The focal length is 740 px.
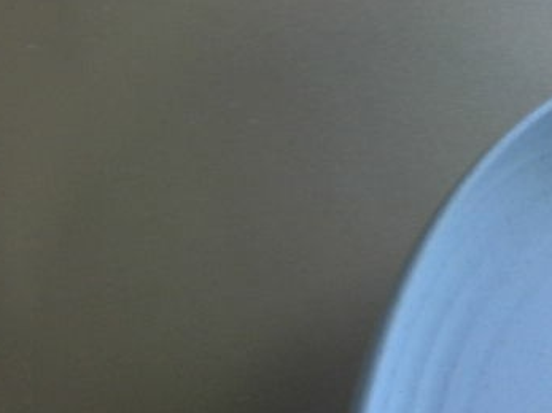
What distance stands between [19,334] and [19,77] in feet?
0.24

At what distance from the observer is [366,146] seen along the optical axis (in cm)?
24.3

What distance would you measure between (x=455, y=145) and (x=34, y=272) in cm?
14.2

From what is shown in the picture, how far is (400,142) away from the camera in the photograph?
0.25 metres

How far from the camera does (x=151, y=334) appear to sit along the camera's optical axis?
0.22 m

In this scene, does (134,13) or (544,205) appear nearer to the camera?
(544,205)

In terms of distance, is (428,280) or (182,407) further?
(182,407)

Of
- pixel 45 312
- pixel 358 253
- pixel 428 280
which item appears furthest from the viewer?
pixel 358 253

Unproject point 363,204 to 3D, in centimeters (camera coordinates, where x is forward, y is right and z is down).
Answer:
(24.0, 2.8, -0.1)

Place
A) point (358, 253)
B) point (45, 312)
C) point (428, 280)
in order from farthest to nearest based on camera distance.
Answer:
point (358, 253), point (45, 312), point (428, 280)

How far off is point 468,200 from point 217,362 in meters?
0.09

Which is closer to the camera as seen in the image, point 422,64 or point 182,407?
point 182,407

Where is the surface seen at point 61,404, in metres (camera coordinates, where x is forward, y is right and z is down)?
(0.207, -0.058, 0.054)

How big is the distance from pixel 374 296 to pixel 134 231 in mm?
79

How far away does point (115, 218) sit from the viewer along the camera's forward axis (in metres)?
0.21

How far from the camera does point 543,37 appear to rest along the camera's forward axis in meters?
0.27

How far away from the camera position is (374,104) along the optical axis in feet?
0.80

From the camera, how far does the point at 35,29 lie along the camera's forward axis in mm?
213

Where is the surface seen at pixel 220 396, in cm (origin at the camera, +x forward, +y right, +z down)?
(22.0, -1.6, 5.5)

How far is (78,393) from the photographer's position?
20.8 centimetres

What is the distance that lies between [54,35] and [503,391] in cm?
15.6

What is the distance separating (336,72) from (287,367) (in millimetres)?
96

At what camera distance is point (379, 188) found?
0.24m
